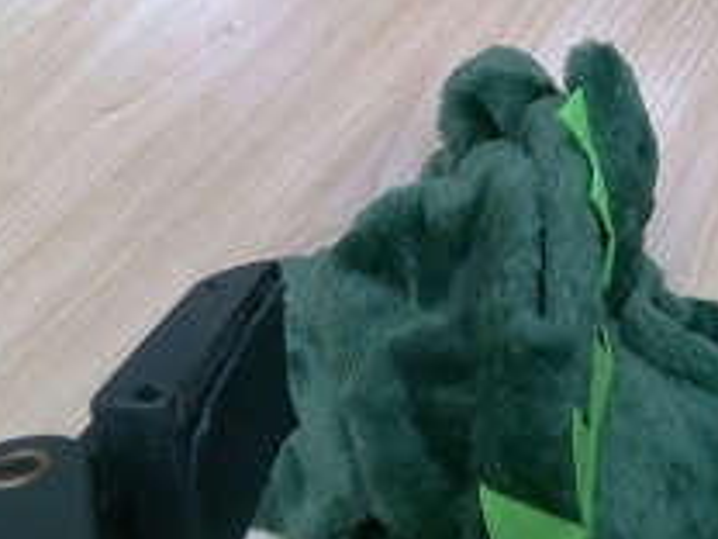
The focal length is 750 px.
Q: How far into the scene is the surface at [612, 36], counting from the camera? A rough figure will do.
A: 28 centimeters.
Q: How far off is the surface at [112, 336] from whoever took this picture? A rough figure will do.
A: 26 centimeters.
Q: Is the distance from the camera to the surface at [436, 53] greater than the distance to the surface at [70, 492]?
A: Yes.
